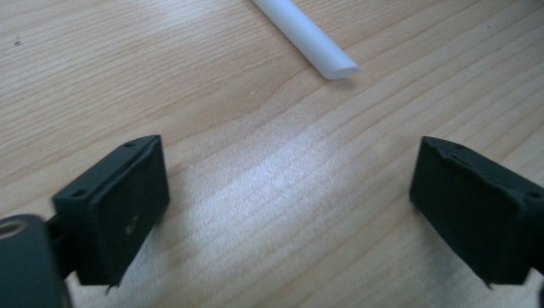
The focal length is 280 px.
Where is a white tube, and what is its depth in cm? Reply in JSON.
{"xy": [320, 49], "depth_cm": 11.9}
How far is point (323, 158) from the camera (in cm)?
10.6
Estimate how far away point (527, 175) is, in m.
0.104
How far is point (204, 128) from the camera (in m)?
0.110
